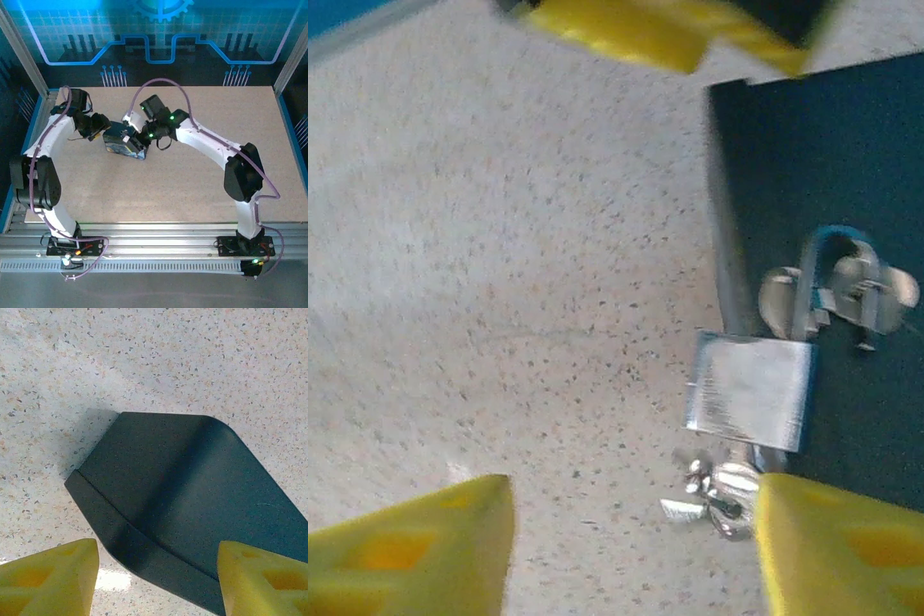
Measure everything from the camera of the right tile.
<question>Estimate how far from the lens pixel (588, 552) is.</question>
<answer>About 25.0 cm</answer>
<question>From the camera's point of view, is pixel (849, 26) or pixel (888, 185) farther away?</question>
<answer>Pixel (849, 26)</answer>
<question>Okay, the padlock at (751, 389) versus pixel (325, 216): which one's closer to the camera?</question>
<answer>The padlock at (751, 389)</answer>
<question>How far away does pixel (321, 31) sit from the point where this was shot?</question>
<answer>About 43.7 cm</answer>
